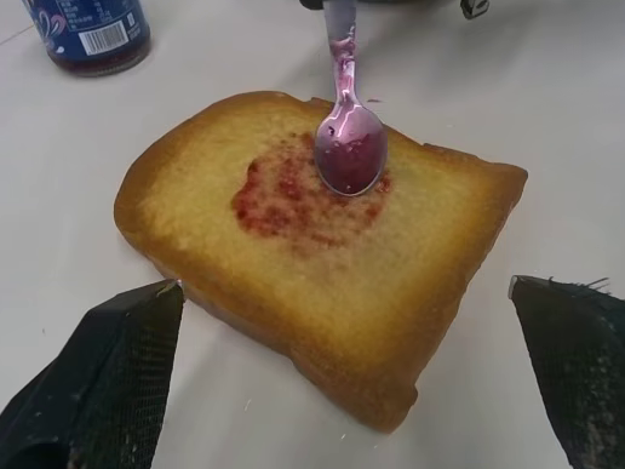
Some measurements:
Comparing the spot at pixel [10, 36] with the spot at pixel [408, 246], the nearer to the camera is the spot at pixel [408, 246].
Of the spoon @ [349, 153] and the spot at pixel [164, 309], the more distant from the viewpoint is the spoon @ [349, 153].
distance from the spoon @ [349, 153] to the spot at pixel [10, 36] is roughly 26cm
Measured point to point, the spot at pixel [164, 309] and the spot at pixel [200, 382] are 8cm apart.
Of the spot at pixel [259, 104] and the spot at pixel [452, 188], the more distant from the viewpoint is the spot at pixel [259, 104].
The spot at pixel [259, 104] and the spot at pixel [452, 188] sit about 9cm from each other.
